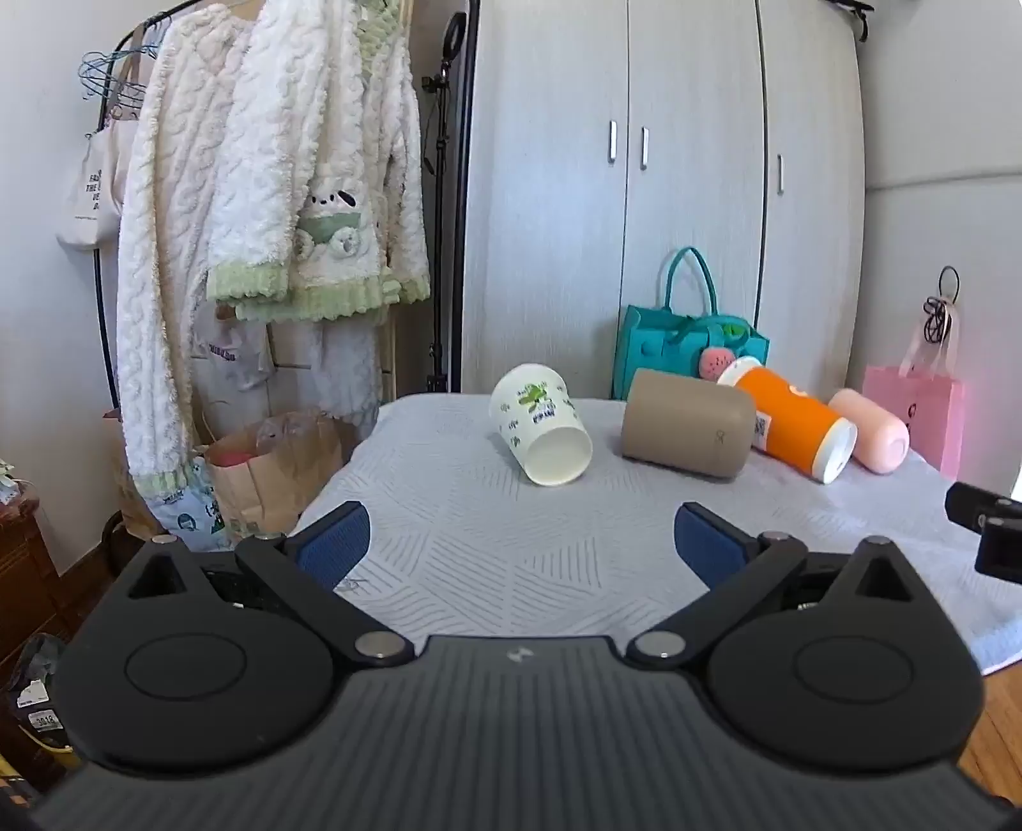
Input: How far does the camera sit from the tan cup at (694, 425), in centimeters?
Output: 35 cm
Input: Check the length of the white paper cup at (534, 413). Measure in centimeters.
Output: 10 cm
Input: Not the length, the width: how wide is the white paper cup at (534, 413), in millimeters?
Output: 56 mm
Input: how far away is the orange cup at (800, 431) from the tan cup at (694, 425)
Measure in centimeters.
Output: 11 cm
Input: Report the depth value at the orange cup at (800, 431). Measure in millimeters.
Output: 364 mm
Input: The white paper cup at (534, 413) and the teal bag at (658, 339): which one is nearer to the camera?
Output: the white paper cup
